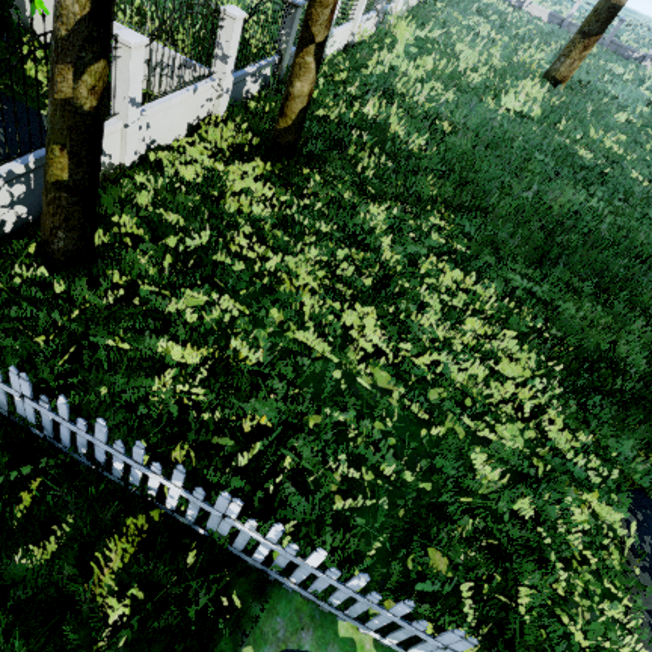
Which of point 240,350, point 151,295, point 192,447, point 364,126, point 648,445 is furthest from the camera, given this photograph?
point 364,126

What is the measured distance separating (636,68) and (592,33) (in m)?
20.1

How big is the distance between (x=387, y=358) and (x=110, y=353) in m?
4.27

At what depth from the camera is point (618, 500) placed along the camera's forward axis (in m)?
7.17

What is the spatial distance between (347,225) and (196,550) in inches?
261

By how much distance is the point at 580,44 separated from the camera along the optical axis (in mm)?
22099

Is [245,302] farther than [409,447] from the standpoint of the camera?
Yes

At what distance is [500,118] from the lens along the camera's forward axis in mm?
17478

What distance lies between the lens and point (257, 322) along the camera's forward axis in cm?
761

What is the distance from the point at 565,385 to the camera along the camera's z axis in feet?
28.3

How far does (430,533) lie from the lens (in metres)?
5.87

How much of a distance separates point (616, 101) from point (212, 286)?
27558 millimetres

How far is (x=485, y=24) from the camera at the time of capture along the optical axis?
2947 centimetres

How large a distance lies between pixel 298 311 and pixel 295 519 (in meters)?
3.45

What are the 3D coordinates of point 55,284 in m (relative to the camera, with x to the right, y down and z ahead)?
(-3.68, -0.56, 6.30)

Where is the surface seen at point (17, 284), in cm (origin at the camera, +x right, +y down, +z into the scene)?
(-411, -55, 614)

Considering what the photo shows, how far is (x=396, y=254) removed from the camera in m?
9.69

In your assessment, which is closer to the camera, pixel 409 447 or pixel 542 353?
pixel 409 447

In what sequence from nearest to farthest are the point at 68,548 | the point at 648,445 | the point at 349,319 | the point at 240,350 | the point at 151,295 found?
the point at 68,548
the point at 240,350
the point at 151,295
the point at 349,319
the point at 648,445

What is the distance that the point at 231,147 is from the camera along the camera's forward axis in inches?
406

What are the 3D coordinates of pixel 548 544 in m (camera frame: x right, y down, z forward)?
(2.79, 2.77, 6.31)

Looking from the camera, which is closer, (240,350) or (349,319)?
(240,350)

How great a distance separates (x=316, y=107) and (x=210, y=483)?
10852 millimetres
